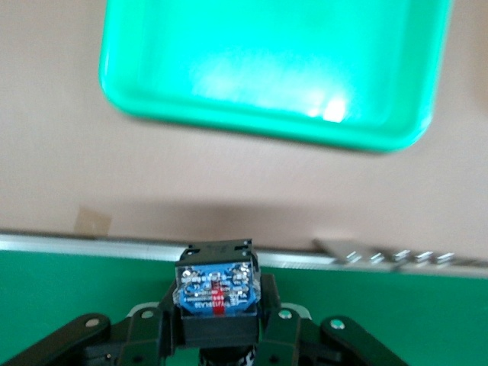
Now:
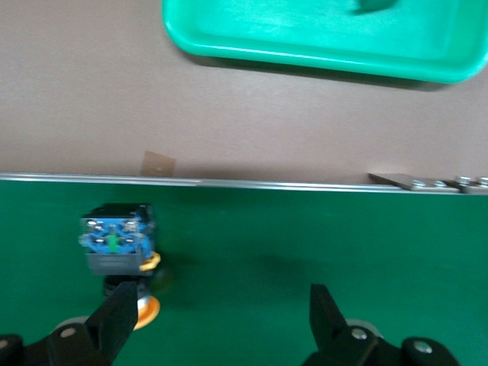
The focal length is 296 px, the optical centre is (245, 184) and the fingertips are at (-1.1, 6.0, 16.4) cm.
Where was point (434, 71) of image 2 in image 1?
[374, 138]
